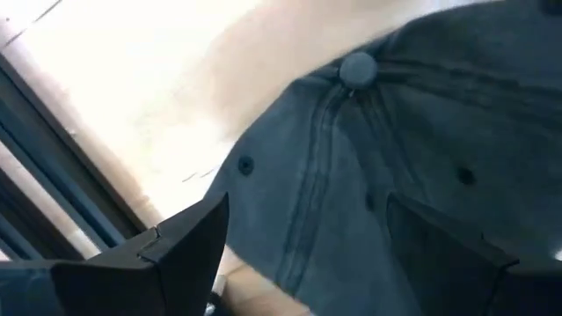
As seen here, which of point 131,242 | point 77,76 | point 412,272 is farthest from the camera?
point 77,76

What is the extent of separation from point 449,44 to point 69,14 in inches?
7.37

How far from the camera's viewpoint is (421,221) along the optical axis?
8.1cm

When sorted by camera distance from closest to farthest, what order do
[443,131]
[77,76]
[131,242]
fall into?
[131,242]
[443,131]
[77,76]

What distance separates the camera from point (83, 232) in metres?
0.178

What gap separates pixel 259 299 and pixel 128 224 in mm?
99

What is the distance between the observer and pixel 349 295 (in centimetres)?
13.4

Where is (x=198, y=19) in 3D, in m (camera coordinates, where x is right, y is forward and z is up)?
(-0.042, 0.146, 0.071)

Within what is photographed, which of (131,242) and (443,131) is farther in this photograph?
(443,131)

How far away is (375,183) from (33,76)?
0.637 feet

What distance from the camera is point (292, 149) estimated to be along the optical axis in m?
0.131

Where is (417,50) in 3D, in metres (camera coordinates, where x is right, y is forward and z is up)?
(0.060, 0.125, 0.047)

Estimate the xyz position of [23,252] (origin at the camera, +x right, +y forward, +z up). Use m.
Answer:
(-0.161, 0.176, -0.059)

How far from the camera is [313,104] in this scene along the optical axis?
130 mm

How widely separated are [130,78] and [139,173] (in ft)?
0.183

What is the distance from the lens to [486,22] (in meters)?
0.112

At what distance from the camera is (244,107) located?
0.520 feet

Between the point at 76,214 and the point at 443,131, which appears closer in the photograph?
the point at 443,131

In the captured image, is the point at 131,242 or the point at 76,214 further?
the point at 76,214

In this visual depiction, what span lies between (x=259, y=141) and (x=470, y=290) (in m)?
0.094

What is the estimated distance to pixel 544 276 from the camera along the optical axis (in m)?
0.049

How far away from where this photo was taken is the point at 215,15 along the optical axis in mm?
145
